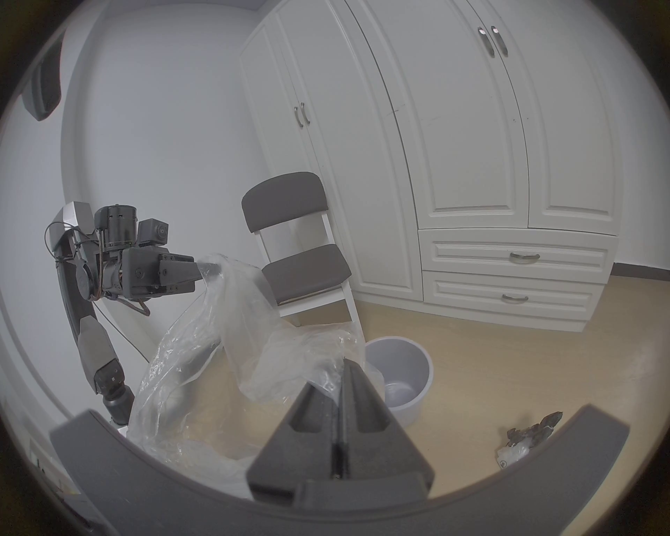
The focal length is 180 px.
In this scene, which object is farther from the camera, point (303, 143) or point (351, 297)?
point (303, 143)

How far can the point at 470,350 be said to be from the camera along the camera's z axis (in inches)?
22.87

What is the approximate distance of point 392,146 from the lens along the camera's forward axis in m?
0.556

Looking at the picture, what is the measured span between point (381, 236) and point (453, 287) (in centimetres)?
38.2

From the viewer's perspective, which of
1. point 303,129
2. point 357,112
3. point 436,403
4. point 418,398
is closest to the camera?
point 418,398

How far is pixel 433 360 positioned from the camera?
0.611 m

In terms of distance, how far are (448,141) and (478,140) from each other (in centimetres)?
9.6

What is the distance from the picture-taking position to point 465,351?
1.927 feet

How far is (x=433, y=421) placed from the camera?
41.6cm

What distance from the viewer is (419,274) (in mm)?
760

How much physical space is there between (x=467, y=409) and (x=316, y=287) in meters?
0.633

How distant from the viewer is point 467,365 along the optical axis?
1.762 ft

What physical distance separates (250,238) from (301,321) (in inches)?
24.87

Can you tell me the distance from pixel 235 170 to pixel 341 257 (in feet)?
2.811

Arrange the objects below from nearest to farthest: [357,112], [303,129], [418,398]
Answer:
[418,398] < [357,112] < [303,129]

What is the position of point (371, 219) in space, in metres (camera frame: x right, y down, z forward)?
(0.161, -0.214, 0.769)

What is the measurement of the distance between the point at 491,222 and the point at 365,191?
492mm

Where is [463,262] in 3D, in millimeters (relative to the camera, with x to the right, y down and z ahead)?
(495, -25, 604)

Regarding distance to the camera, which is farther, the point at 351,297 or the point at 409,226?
the point at 409,226

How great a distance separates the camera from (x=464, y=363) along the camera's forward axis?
1.786ft

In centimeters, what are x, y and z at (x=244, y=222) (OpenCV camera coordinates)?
(-57.5, -29.2, 106.1)

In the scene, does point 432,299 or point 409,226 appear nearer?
point 409,226

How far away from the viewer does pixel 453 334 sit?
0.681 metres
